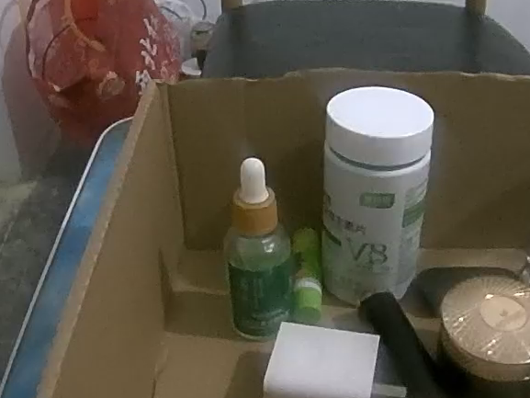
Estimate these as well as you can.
Would a rightward swipe starting at the green bottle seen at (x=258, y=251), as seen by the camera, head toward the white bottle seen at (x=381, y=130)?
(1) no
(2) yes
2
To bring the green bottle seen at (x=258, y=251) horizontally closer to the white bottle seen at (x=381, y=130), is moving it rightward in the image the wrong way?
(1) no
(2) yes
1
